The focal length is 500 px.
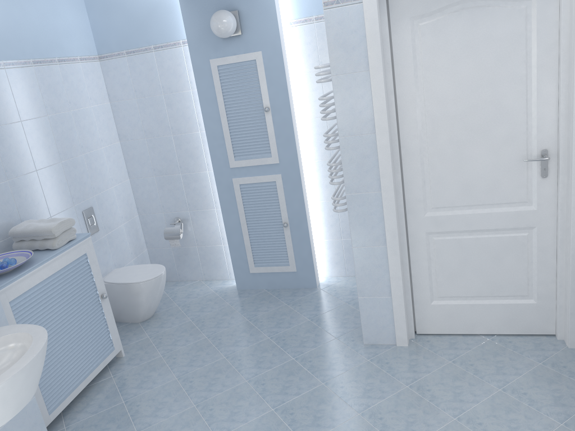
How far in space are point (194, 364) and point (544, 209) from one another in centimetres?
231

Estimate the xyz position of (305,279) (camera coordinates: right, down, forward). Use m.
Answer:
(0.15, 0.52, 4.04)

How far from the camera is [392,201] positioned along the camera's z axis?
110 inches

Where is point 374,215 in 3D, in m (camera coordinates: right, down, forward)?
(0.50, 0.00, 2.87)

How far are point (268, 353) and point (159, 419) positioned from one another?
0.78 meters

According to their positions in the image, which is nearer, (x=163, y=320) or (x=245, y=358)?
(x=245, y=358)

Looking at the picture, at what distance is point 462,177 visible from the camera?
2.79m

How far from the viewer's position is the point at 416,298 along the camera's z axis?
10.2 ft

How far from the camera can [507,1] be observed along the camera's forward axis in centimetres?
247

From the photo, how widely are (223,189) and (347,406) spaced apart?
77.7 inches

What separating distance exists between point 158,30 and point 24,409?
2.79 metres

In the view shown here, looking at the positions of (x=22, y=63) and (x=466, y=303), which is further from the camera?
(x=22, y=63)

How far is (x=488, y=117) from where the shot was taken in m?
2.66

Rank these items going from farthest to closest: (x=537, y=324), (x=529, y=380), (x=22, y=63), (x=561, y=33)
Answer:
(x=22, y=63) → (x=537, y=324) → (x=529, y=380) → (x=561, y=33)

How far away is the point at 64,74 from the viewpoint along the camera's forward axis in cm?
367

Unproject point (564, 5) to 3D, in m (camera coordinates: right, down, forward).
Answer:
(1.32, -1.00, 2.37)

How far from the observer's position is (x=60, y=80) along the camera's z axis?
363 cm

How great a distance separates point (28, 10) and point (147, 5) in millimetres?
842

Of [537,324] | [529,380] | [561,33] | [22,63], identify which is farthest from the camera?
[22,63]

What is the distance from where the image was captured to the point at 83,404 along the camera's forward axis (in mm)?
3017

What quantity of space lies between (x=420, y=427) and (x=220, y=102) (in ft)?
8.36

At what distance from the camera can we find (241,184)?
3.90 metres

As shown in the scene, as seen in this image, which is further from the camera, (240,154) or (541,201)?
(240,154)
